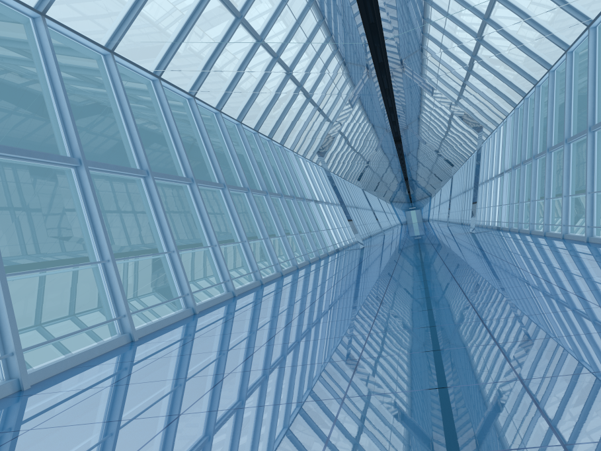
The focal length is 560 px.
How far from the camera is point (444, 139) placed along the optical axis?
24.2 meters

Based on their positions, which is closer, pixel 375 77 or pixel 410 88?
pixel 375 77

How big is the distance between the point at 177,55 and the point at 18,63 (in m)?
40.7

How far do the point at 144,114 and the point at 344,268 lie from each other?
1002 inches

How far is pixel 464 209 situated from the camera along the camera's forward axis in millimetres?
43357

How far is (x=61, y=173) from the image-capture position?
39.6 meters

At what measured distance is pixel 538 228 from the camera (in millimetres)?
28433

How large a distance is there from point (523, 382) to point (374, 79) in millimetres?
7895

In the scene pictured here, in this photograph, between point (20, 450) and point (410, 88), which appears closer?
point (20, 450)

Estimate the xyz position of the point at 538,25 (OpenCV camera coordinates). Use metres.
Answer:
(4.66, -3.74, 10.27)

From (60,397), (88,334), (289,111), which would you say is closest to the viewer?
(60,397)

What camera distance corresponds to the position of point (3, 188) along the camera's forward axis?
4233 centimetres

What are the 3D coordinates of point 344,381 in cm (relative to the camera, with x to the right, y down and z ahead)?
(29, 95, 413)

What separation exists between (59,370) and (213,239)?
555cm

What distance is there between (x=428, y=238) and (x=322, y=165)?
18.3ft

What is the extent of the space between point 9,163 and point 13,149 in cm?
4063

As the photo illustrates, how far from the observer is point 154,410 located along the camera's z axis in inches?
163

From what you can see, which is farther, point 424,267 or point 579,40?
point 579,40

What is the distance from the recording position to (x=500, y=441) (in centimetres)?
276

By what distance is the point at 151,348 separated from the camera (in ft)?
22.0

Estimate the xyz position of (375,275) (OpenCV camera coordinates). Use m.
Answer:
(1.44, 0.88, 11.48)

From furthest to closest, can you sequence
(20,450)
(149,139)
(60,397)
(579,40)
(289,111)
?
(149,139), (289,111), (579,40), (60,397), (20,450)

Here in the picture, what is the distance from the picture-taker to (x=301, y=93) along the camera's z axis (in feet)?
40.7
